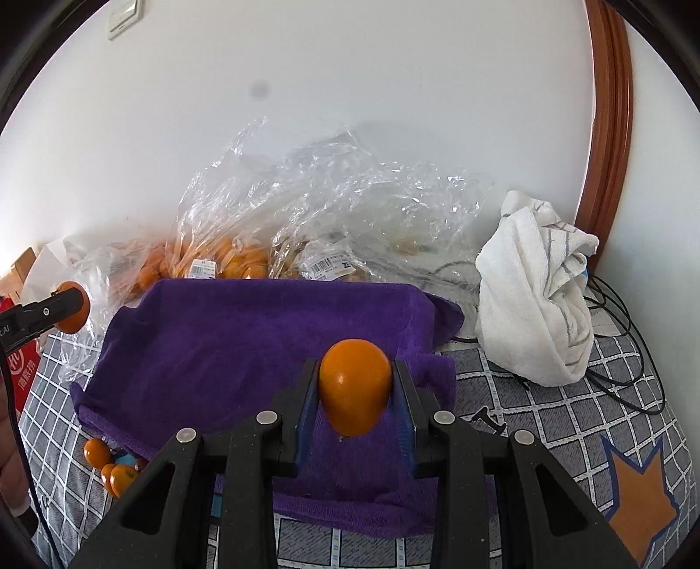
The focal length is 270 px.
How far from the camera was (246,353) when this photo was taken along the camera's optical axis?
0.25 m

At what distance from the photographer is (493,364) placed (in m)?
0.22

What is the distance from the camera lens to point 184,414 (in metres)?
0.19

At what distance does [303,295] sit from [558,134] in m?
0.46

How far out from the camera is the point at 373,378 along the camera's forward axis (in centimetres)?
10.2

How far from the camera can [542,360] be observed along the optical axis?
17.6cm

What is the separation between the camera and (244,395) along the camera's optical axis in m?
0.21

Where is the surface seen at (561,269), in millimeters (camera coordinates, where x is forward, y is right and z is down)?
(201, 197, -28)

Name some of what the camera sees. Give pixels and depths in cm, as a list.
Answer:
- smooth orange fruit [355,385]: 9.9 cm

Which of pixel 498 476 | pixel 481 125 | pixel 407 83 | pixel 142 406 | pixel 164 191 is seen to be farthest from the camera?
pixel 164 191

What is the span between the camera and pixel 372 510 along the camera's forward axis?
0.386 feet

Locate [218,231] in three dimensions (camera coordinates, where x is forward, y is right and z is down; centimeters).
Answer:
(33.9, -19.3, -9.4)

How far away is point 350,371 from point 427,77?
371 mm

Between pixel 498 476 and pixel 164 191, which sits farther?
pixel 164 191

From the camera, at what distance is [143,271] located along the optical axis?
1.044 ft

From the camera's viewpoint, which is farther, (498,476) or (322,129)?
(322,129)

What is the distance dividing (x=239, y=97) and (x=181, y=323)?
313mm
